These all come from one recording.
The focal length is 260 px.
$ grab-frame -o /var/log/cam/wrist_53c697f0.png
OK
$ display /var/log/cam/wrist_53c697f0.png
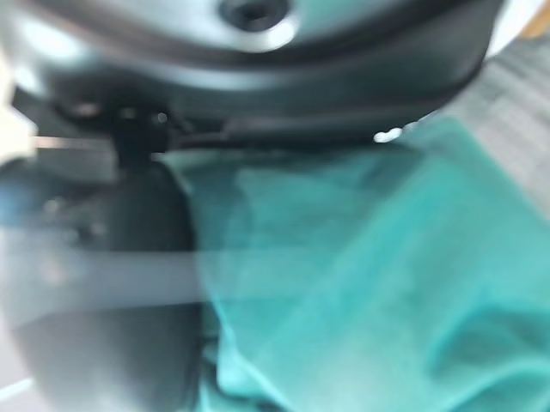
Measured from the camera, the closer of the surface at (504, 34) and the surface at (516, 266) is the surface at (516, 266).
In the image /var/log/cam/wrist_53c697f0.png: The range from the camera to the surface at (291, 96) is 6.6 cm.
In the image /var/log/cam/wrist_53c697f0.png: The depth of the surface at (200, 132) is 6.2 cm.
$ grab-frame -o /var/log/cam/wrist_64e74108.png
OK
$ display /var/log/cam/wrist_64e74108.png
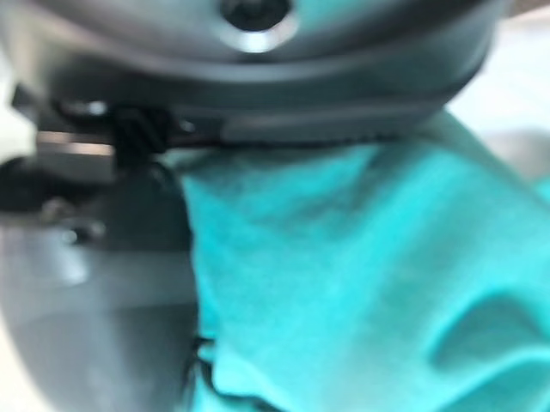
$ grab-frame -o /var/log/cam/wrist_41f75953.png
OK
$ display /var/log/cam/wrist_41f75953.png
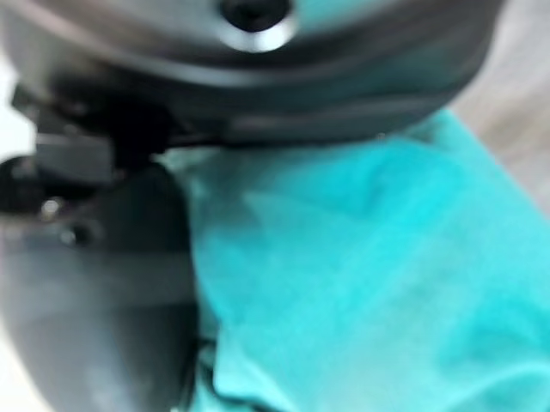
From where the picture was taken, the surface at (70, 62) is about 4.7 cm away.
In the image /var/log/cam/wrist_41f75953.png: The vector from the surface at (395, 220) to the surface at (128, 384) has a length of 9.0 cm.
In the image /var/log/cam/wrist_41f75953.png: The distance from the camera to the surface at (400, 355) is 8.0 cm.
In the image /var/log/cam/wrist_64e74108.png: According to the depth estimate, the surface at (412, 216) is 8.1 cm from the camera.
